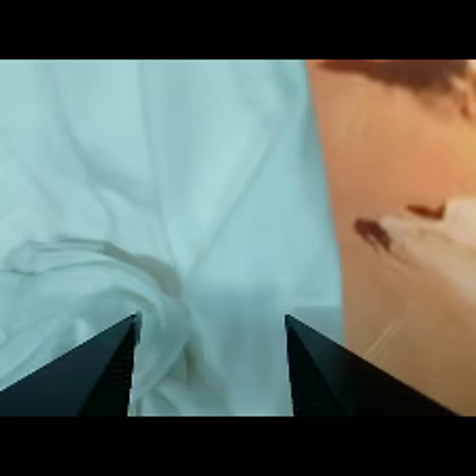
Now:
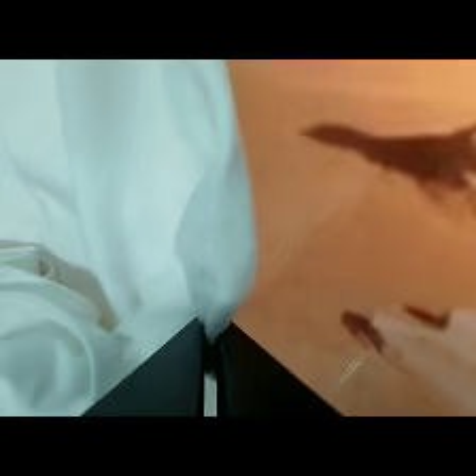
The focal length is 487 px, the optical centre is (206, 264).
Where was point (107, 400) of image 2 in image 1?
on the gripper
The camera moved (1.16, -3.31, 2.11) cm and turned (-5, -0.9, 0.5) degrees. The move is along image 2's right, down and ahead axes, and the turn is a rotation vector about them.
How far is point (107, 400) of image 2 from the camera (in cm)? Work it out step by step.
Same point in image 1: it moves with the camera, so can't triangulate
Depth by eye ≈ 12.8 cm
